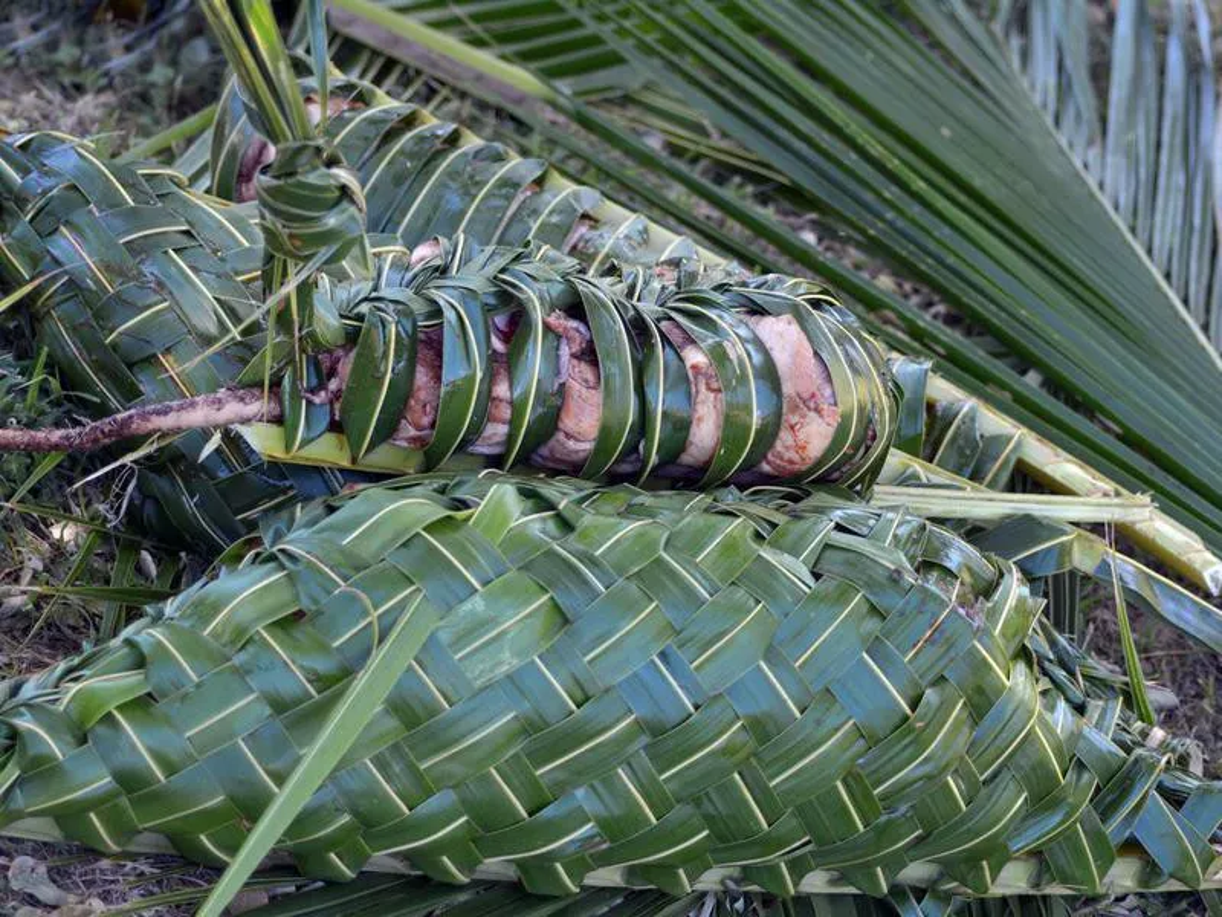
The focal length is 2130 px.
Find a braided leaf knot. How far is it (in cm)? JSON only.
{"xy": [310, 204], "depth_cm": 136.7}
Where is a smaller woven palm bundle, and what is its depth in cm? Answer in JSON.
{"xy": [608, 370], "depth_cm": 160.7}
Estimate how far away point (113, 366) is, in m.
1.682
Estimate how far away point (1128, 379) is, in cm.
207.0
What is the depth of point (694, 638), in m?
1.496
